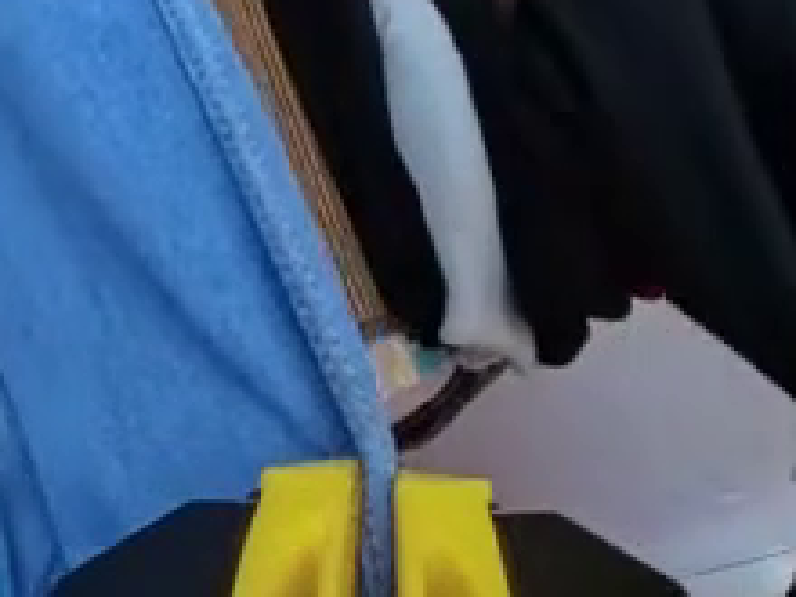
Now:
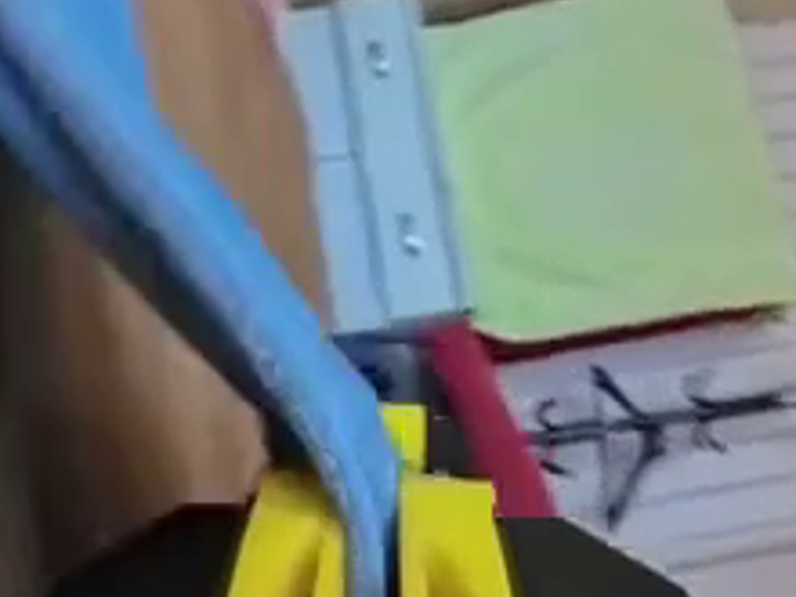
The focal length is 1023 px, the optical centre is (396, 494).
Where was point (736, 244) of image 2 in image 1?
out of view
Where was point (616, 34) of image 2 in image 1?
out of view
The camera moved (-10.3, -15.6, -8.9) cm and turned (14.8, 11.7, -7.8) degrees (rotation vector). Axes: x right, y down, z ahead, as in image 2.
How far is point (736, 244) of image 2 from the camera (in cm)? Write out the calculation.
Match in image 1: out of view, so can't triangulate
Depth by eye ≈ 256.0 cm
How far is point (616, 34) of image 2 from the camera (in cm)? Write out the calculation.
Match in image 1: out of view, so can't triangulate
Depth by eye ≈ 253.9 cm
